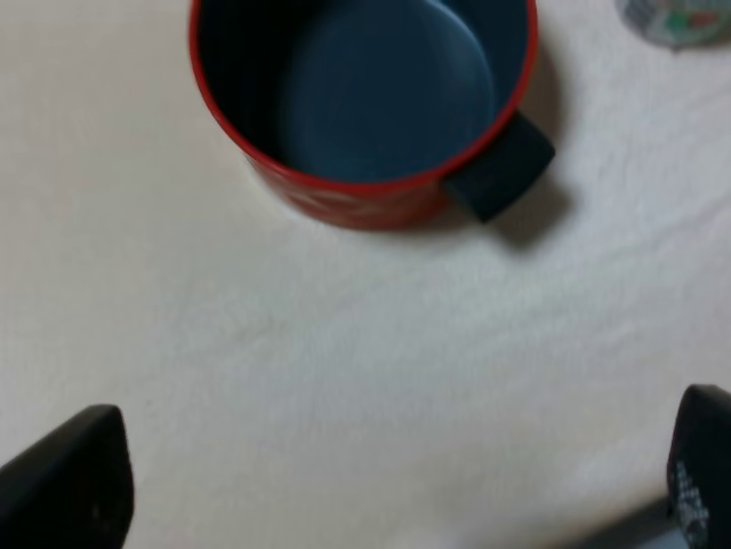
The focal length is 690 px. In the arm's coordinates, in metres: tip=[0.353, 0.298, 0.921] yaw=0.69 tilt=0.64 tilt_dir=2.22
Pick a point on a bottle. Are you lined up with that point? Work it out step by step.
Bottle: pixel (676, 23)
Going straight down, the gripper lands at: (367, 446)
Offset right in the picture ≈ 0.149 m
Offset up in the picture ≈ 0.195 m
Picture right, in the arm's axes = (cos(yaw), sin(yaw)) = (cos(0.69), sin(0.69)) = (0.771, 0.637)
Picture up, in the arm's axes = (-sin(yaw), cos(yaw)) = (-0.637, 0.771)
Move = offset right * picture right + offset up * picture up = 0.149 * (0.771, 0.637) + 0.195 * (-0.637, 0.771) = (-0.009, 0.245) m
Goal = tip + move = (0.353, 0.298) + (-0.009, 0.245) = (0.344, 0.543) m
Length of the move = sqrt((-0.009)^2 + 0.245^2) = 0.245 m
Lined up (within 0.02 m)? 0.245 >= 0.02, so no
